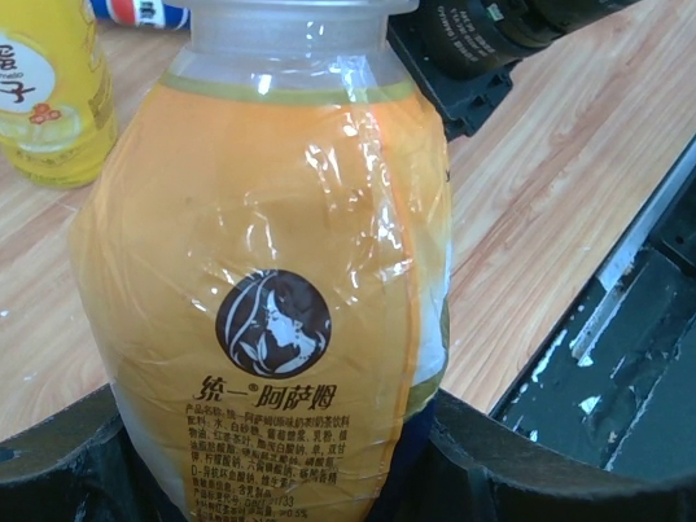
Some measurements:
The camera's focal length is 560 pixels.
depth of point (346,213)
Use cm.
7.1 cm.

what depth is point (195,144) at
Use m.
0.071 m.

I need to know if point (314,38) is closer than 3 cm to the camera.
No.

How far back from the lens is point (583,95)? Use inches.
17.9 in.

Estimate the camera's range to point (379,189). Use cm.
7.2 cm.

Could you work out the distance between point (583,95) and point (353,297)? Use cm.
44.1 cm.

